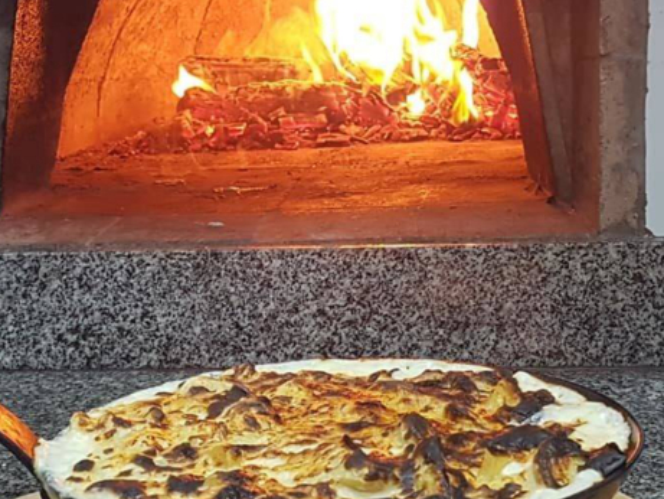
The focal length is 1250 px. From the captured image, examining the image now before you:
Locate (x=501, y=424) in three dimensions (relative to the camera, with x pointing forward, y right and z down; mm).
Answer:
(1158, 156, 161)

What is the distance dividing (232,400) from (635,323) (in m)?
1.07

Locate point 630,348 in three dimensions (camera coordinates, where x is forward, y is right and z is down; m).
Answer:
(2.12, 0.50, 0.17)

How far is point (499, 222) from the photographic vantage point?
2222mm

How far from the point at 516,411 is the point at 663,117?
3.44ft

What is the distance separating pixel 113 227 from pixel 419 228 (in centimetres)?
56

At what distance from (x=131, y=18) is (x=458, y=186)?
1011mm

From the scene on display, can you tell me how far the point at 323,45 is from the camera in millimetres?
3281

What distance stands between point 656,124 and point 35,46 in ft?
4.07

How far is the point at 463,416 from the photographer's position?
1174 mm

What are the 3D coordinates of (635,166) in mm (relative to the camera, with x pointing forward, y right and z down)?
(2101, 504, -137)

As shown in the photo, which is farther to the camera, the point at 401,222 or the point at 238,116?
the point at 238,116

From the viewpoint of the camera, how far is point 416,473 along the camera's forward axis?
1027 mm

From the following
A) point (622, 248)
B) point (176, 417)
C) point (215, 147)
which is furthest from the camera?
point (215, 147)

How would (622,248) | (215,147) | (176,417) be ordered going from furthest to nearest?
(215,147)
(622,248)
(176,417)

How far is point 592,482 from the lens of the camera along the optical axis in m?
0.99

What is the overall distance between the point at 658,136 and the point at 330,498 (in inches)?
50.6

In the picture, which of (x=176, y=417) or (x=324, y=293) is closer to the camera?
(x=176, y=417)

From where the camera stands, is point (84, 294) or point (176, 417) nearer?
point (176, 417)

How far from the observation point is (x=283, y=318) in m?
2.14

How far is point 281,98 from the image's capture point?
324cm

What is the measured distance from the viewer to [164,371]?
2.16 metres

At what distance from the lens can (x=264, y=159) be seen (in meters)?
3.03
